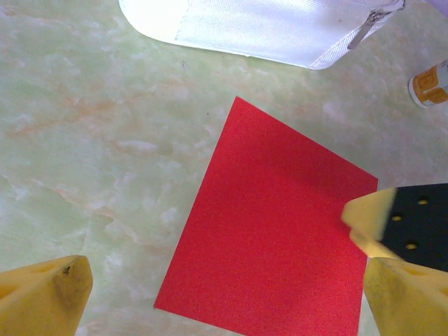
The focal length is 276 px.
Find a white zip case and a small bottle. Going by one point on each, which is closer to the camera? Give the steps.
White zip case: at (266, 28), depth ≈ 24.5 cm
Small bottle: at (428, 85), depth ≈ 36.6 cm
Depths: 24.5 < 36.6
Closer to the camera: white zip case
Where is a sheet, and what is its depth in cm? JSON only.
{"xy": [273, 232], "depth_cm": 25.3}
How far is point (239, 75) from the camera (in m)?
0.278
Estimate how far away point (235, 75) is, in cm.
27.7
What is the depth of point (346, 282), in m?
0.272
